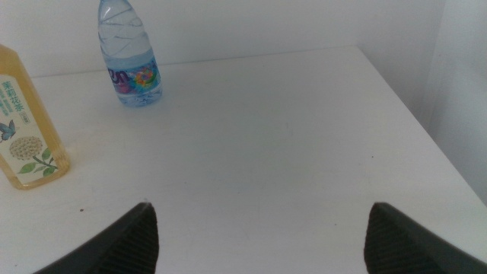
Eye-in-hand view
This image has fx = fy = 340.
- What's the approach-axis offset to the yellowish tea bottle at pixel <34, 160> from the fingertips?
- Counting only the direction the gripper points, the yellowish tea bottle at pixel <34, 160> is ahead of the jaw tips by 22.3 cm.
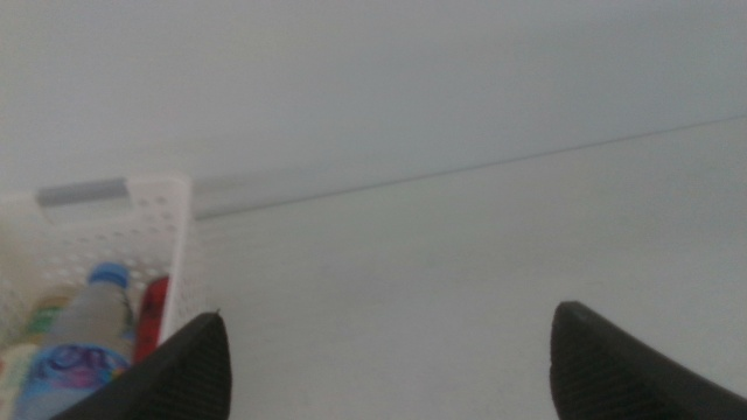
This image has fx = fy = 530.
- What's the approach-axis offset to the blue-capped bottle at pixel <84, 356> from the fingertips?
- Counting only the direction the gripper points, the blue-capped bottle at pixel <84, 356> is ahead of the jaw tips by 21.3 cm.
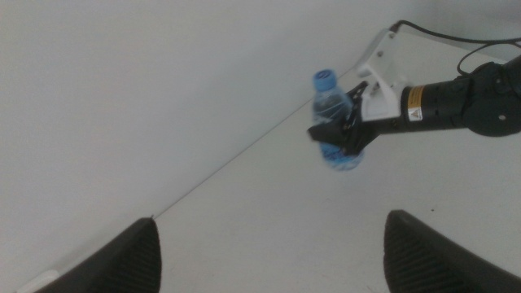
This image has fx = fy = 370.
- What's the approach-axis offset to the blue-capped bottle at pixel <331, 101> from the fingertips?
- Counting only the direction the gripper points, the blue-capped bottle at pixel <331, 101> is ahead of the jaw tips by 38.1 cm.
